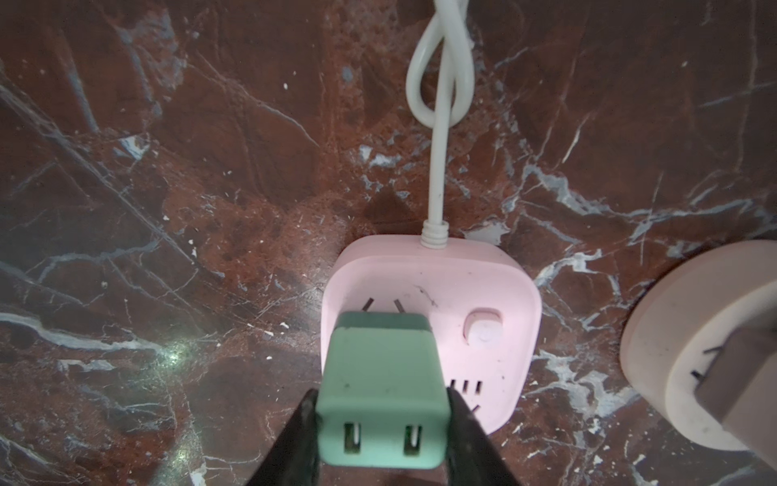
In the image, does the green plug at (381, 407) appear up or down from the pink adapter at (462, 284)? down
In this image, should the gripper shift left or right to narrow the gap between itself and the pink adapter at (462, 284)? right
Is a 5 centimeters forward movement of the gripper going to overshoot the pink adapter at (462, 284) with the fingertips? yes
